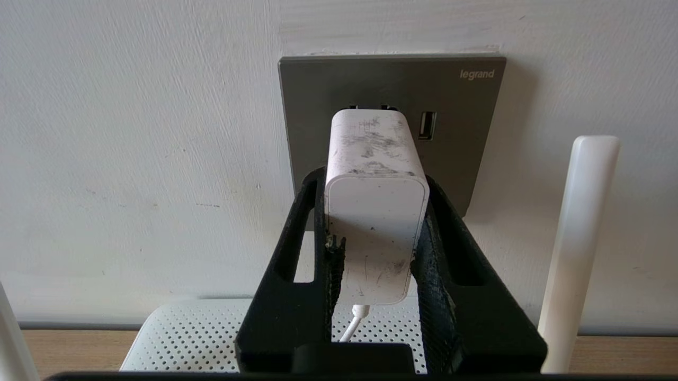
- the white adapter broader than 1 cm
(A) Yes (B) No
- (A) Yes
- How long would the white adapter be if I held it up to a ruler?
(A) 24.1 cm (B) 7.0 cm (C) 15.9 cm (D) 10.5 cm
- (B) 7.0 cm
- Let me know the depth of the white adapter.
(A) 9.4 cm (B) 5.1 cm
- (A) 9.4 cm
